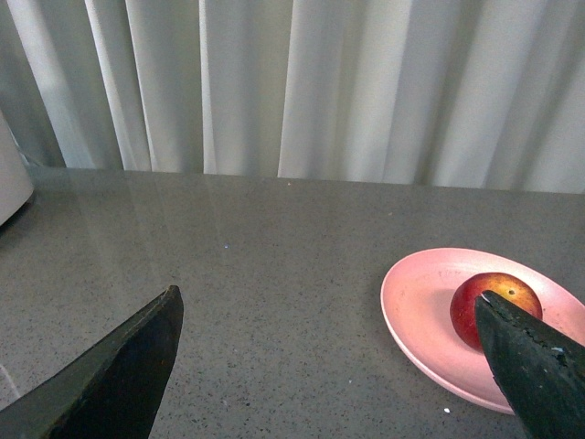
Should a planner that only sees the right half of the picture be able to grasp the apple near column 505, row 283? Yes
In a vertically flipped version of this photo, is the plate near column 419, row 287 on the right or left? Right
